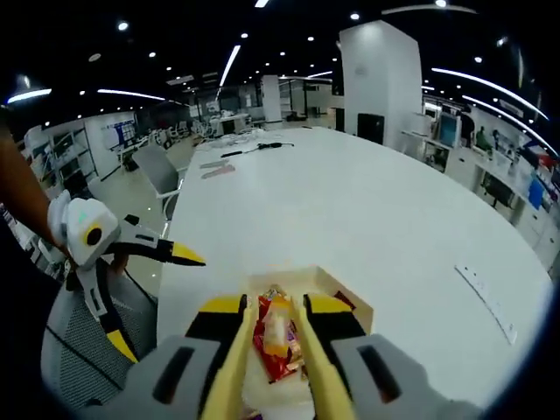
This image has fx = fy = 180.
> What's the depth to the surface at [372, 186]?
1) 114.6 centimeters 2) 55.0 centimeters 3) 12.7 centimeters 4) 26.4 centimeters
2
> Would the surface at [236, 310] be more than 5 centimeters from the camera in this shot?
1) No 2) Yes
2
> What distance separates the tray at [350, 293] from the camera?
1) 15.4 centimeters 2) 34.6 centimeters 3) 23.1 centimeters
3
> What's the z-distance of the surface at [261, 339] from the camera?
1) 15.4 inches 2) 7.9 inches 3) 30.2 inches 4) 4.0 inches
2
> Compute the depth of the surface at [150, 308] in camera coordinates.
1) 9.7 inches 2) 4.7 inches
1
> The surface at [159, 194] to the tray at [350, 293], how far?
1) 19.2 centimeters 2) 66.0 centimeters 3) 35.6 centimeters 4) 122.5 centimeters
4
